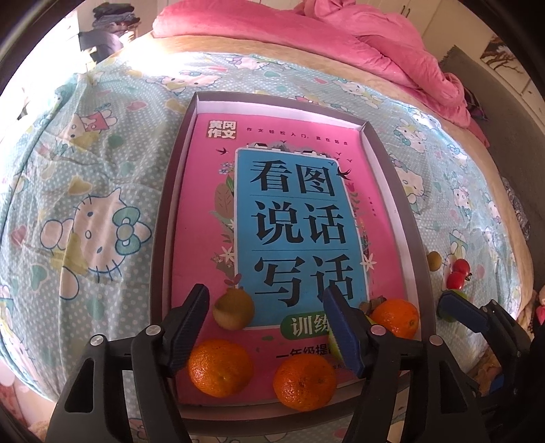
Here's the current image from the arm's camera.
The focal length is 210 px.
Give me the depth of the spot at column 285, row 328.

about 14.3 cm

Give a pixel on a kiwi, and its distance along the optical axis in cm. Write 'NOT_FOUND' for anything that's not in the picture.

column 233, row 308, 12.8 cm

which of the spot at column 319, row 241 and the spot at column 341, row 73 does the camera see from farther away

the spot at column 341, row 73

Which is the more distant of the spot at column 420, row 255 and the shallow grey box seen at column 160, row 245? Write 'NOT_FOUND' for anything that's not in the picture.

the spot at column 420, row 255

